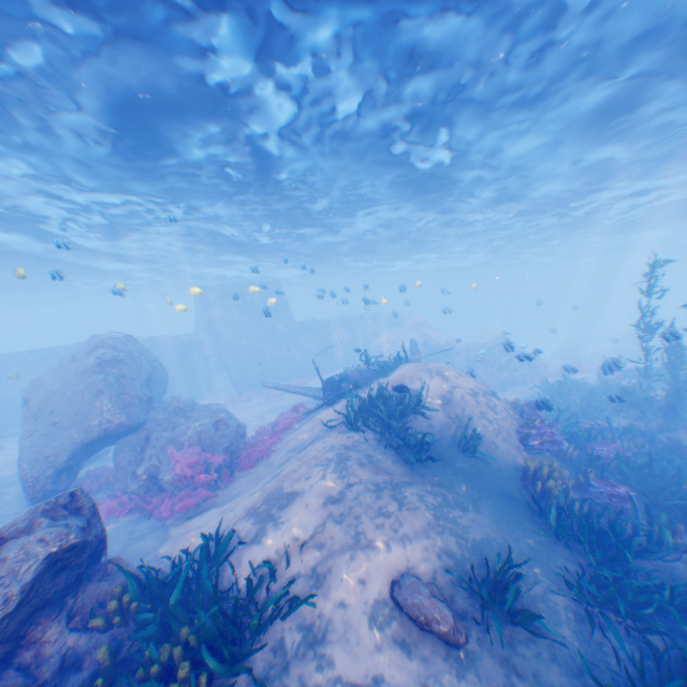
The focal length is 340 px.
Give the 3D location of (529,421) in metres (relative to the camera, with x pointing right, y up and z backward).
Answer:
(5.98, -2.50, -11.03)

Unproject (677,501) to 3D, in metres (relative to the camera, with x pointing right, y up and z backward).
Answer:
(7.91, -3.75, -8.12)

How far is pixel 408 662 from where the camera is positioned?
513cm

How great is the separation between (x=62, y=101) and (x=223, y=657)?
47.1ft

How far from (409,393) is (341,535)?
5.04m

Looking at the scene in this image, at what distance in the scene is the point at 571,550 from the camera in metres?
6.80

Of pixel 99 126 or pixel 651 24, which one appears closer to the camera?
pixel 651 24

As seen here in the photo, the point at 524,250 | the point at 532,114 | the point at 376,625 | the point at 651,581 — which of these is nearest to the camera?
the point at 376,625

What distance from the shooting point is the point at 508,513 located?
26.4 feet

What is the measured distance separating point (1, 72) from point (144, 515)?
1285 centimetres

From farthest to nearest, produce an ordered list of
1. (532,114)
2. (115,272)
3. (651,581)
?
(115,272) → (532,114) → (651,581)

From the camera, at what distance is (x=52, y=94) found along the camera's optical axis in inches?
389

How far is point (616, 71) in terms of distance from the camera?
10.8 metres

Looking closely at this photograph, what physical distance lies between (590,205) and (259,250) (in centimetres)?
2593

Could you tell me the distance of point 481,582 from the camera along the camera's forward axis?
5906 millimetres

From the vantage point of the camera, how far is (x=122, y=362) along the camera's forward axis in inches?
611

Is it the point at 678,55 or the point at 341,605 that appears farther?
the point at 678,55

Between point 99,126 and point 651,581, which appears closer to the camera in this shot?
point 651,581

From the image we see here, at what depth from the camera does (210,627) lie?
5164 mm

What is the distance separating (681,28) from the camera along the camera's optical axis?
931 centimetres

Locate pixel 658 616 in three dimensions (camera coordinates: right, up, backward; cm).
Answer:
(538, -467, -587)

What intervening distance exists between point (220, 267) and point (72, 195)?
19865mm

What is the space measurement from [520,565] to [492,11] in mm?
12226
